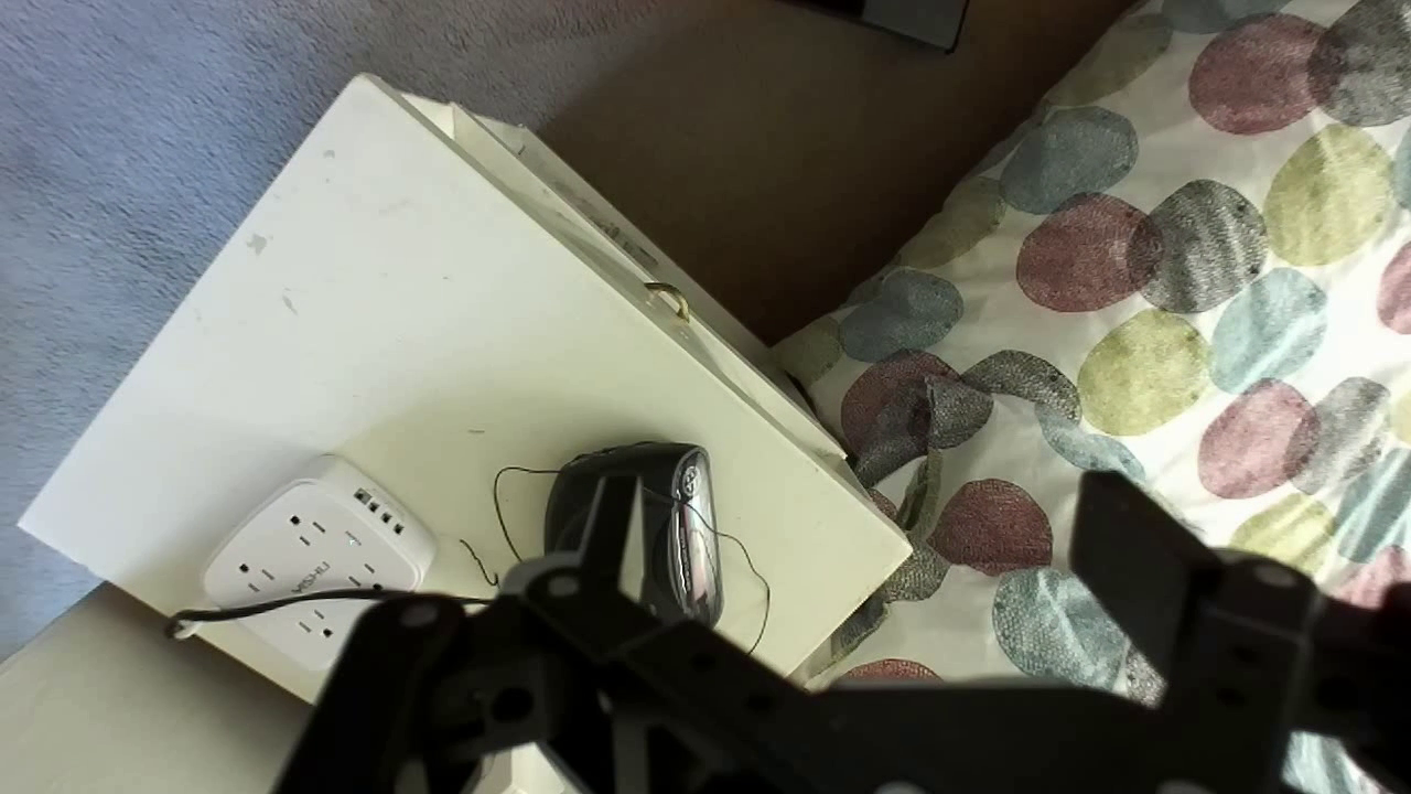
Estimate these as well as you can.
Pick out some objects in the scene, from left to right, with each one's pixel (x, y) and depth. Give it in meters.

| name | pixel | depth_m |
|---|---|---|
| white power strip | [332, 527] | 0.481 |
| white nightstand | [426, 297] | 0.485 |
| black plastic object | [680, 550] | 0.488 |
| polka dot bedding | [1186, 275] | 0.809 |

